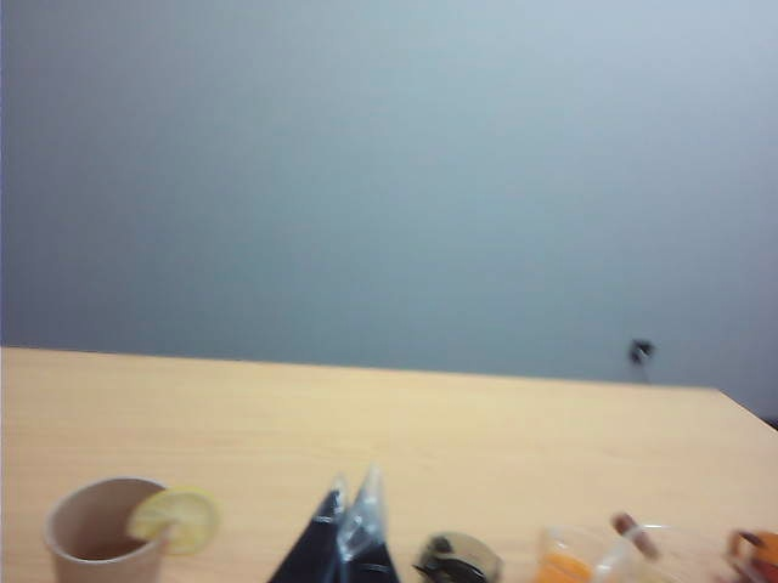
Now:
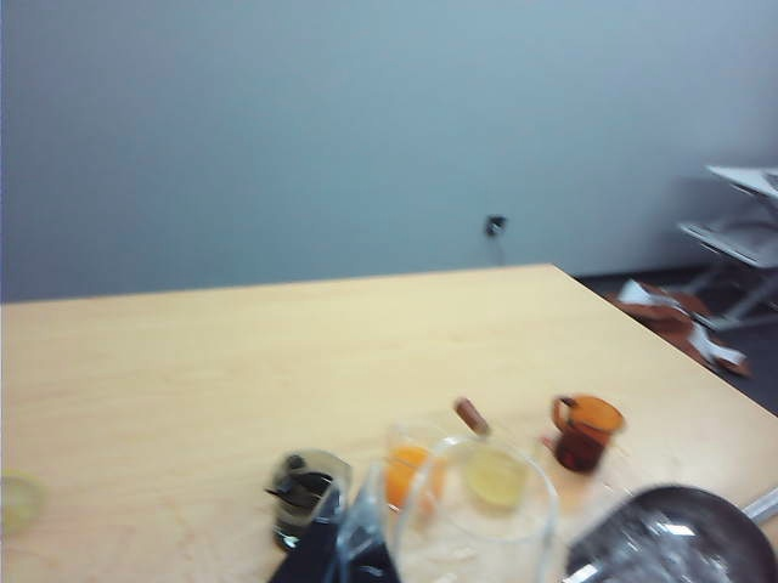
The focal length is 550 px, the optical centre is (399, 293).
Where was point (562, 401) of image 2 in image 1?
[743, 536]
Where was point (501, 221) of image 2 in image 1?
[648, 348]
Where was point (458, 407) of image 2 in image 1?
[619, 523]
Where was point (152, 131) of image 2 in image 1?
[319, 235]
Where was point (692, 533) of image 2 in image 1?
out of view
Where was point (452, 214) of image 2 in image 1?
[594, 334]
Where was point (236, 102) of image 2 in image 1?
[394, 213]
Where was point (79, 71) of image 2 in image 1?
[270, 181]
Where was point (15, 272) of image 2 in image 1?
[186, 348]
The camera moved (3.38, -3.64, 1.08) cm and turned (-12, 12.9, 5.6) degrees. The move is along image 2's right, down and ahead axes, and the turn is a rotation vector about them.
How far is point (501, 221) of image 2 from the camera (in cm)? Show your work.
In image 1: (648, 348)
Lens distortion: small
With the camera's turn undone = (648, 348) rotated by (12, -12.9, -5.6) degrees = (510, 215)
Parallax in x = 510 - 501 = 9 px, too small to triangulate
Depth by eye ≈ 247.2 cm
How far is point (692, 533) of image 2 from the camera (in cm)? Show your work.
In image 1: out of view, so can't triangulate
Depth by eye ≈ 48.1 cm
